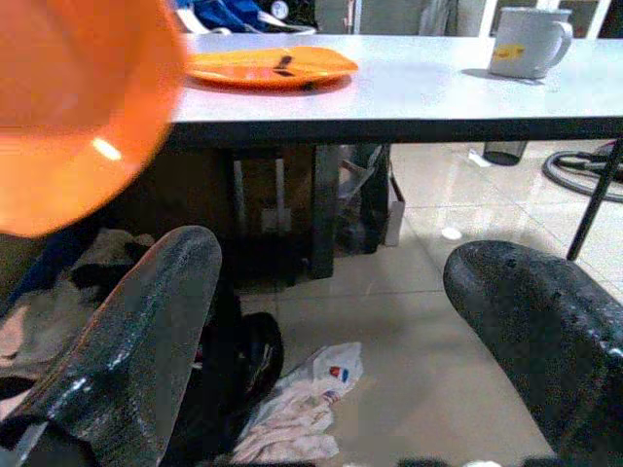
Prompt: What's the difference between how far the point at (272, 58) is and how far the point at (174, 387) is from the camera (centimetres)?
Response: The point at (272, 58) is 50.0 cm farther back.

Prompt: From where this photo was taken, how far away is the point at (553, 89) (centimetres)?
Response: It's roughly 46.5 cm from the lens.

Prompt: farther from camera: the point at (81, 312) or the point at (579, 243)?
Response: The point at (579, 243) sits farther back.

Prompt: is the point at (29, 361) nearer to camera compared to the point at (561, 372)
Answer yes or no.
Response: no

